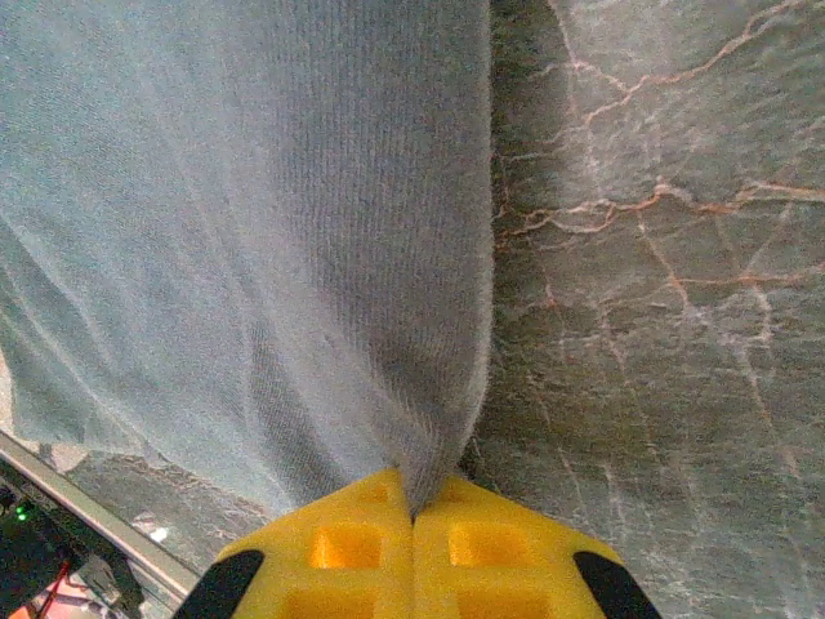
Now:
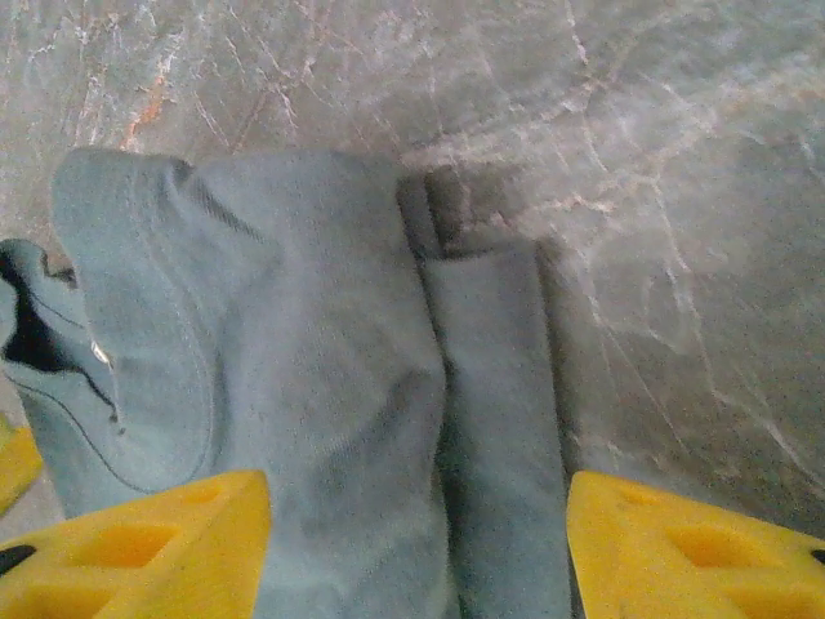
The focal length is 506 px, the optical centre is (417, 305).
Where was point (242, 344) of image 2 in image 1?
moved
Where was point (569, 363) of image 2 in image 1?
moved
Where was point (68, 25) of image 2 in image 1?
out of view
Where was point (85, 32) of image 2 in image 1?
out of view
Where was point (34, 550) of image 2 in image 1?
on the gripper
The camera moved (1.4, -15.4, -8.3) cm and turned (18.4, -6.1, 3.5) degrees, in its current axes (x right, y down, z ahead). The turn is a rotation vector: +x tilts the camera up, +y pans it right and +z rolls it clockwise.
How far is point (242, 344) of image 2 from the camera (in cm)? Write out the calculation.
In image 1: it moved, so can't triangulate
Depth ≈ 11.2 cm
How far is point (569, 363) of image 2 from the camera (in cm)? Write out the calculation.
In image 1: it moved, so can't triangulate
Depth ≈ 10.5 cm
